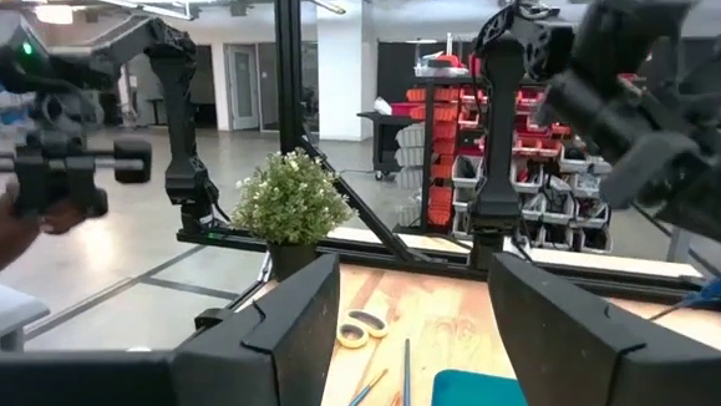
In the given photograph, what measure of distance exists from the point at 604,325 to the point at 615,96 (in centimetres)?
31.0

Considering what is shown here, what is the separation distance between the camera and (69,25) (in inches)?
198.31

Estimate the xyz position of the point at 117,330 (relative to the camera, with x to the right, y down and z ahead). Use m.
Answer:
(-1.175, 0.617, 1.979)

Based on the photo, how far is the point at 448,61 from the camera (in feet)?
8.290

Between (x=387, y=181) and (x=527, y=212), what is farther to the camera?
(x=387, y=181)

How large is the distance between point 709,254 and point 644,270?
2.781 meters

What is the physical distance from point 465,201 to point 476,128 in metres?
0.436

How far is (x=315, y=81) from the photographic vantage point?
5.310 m

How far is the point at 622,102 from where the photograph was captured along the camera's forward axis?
30.3cm

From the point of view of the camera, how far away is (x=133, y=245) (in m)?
2.971

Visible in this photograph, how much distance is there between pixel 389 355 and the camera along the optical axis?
512 millimetres

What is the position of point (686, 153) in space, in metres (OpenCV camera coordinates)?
(0.217, -0.033, 0.256)

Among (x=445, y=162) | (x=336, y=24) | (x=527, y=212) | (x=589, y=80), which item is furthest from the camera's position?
(x=336, y=24)

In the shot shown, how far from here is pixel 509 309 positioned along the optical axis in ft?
0.297

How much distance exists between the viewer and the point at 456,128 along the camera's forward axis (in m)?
2.407

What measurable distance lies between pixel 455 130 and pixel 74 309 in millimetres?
2334

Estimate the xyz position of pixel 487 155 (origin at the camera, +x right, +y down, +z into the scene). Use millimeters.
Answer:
(205, -78, 641)

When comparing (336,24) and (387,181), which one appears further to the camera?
(336,24)

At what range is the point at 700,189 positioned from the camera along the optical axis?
26.3cm

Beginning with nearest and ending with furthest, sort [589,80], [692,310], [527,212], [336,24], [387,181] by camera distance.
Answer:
[589,80] → [692,310] → [527,212] → [387,181] → [336,24]

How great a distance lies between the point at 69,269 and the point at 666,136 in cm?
315.9

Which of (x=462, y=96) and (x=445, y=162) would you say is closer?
(x=462, y=96)

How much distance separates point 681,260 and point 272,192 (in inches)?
99.07
